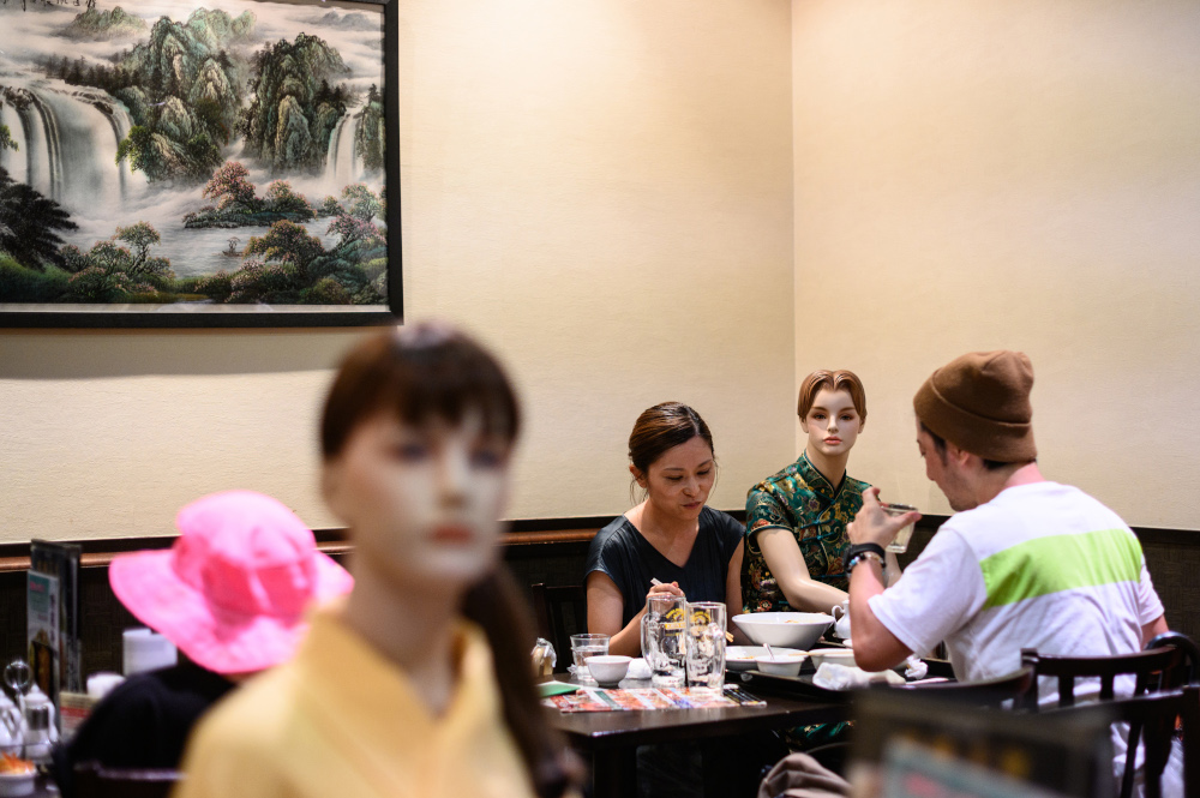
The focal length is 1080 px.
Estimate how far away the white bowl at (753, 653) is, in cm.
246.8
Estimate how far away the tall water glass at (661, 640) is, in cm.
238.1
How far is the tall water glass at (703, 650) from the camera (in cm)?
230.9
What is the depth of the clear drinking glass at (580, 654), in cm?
248.4
